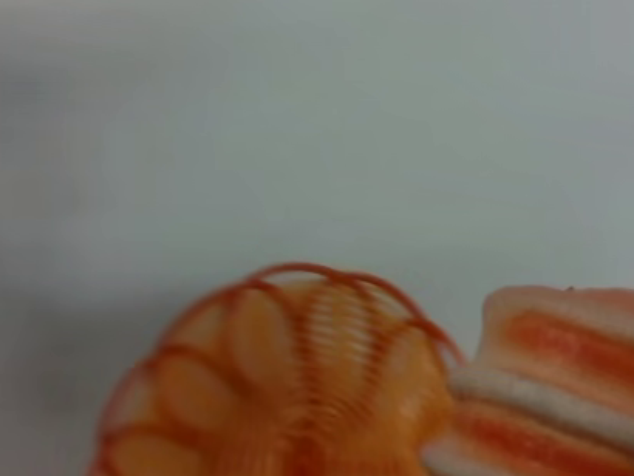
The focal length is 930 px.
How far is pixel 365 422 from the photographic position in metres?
0.343

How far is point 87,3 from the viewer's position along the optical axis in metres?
0.429

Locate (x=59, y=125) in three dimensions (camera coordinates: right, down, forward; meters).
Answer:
(-0.108, -0.047, 0.398)

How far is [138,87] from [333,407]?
0.546ft

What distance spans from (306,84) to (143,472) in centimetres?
18.3

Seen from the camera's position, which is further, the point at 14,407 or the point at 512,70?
the point at 512,70

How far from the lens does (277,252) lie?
376 millimetres

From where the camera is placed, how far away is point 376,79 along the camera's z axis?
420 millimetres

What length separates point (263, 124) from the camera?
40.5 cm

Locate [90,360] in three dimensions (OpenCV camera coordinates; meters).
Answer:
(-0.084, 0.046, 0.351)

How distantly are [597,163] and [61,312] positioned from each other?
0.232 metres

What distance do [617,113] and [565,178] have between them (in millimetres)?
45

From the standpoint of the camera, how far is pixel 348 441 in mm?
339

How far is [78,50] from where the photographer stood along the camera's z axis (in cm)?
41.7

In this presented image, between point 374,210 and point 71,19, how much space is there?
0.163 meters

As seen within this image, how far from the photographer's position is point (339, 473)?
1.096 feet

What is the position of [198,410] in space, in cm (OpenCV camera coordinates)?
(-4.3, 6.2, 33.9)

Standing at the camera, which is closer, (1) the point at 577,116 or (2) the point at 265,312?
(2) the point at 265,312

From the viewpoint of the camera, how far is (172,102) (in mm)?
407

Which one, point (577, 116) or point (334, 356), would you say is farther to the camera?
point (577, 116)

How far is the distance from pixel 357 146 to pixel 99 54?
0.121 m
